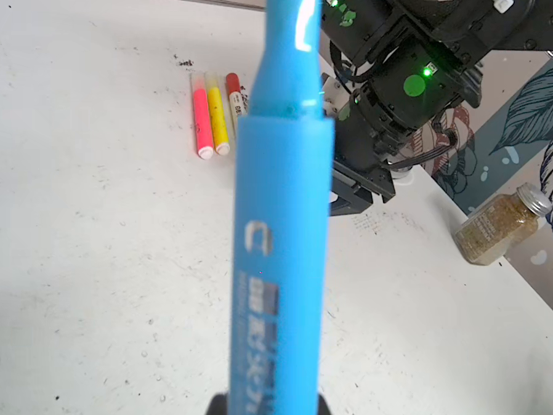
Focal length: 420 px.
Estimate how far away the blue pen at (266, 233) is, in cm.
5.9
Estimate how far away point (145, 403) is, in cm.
25.8
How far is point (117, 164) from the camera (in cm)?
36.9
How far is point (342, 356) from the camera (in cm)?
35.6
